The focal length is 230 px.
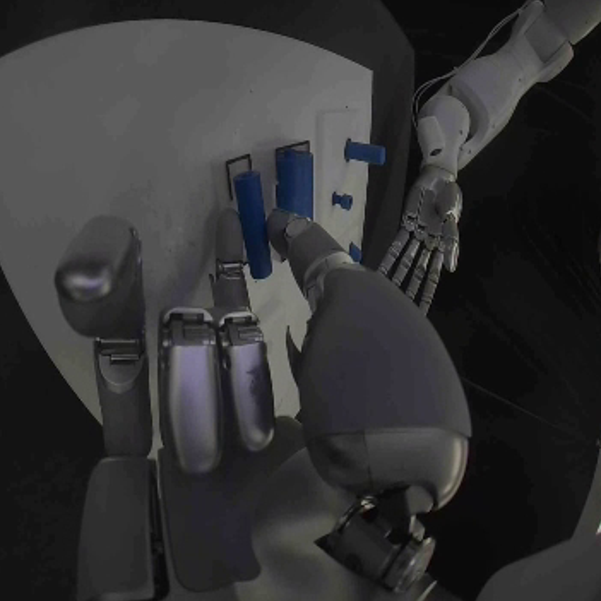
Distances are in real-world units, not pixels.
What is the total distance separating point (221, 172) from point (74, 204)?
0.09 meters

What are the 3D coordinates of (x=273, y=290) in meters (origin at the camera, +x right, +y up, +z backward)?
(-0.026, 0.008, -0.217)

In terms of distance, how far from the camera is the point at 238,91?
124 millimetres

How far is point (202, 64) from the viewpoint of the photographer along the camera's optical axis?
98 mm

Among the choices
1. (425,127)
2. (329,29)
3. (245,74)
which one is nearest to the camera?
(245,74)

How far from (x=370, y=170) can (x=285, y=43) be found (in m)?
0.26

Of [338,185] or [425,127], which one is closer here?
[338,185]

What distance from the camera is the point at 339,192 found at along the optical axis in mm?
274

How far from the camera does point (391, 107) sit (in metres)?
0.39

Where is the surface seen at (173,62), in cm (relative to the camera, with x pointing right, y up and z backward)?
(-6.6, 10.3, -8.5)

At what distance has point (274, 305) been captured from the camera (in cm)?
22.4

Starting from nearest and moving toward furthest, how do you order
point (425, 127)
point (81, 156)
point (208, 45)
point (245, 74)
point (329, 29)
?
point (81, 156)
point (208, 45)
point (245, 74)
point (329, 29)
point (425, 127)

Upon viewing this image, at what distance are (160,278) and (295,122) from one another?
0.15 m

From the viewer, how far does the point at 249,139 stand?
0.14 m

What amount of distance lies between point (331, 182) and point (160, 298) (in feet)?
0.68

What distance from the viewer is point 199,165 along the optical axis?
4.70 inches

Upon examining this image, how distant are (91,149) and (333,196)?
0.23 m

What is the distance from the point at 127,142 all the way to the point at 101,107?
2.0 centimetres

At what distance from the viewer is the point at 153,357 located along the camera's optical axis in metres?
0.12

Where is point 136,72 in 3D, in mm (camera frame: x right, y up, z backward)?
(-78, 89, -71)

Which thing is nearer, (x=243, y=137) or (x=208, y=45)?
(x=208, y=45)

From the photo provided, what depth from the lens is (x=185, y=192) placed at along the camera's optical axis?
11.7 centimetres

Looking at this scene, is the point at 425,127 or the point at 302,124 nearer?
the point at 302,124
